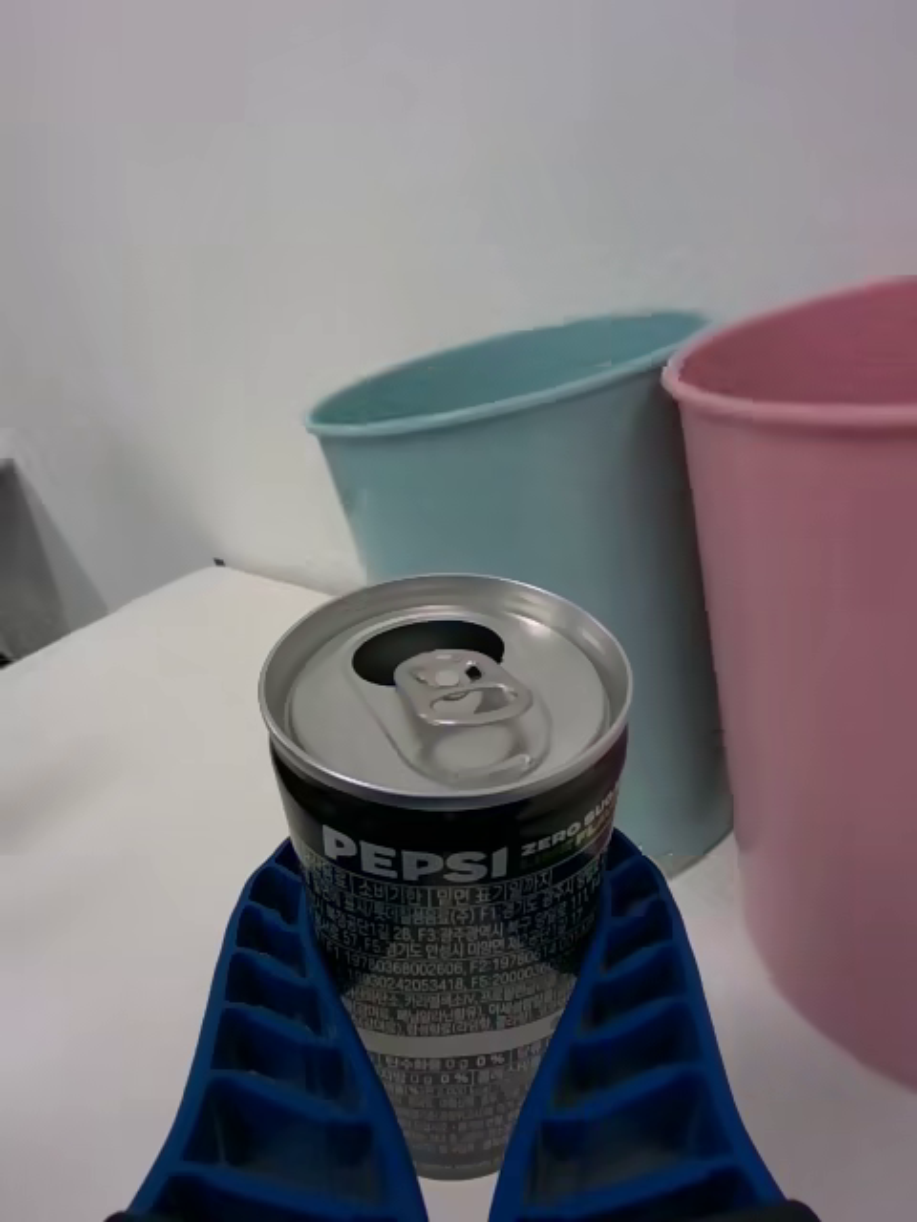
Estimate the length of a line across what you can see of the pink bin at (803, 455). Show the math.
Physical size ≈ 24.1 cm
Edges: (789, 308), (789, 997)
Size in the image = 997 - 308 = 689 px
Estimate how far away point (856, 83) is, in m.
0.258
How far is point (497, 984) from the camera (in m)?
0.106
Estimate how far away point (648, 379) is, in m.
0.233
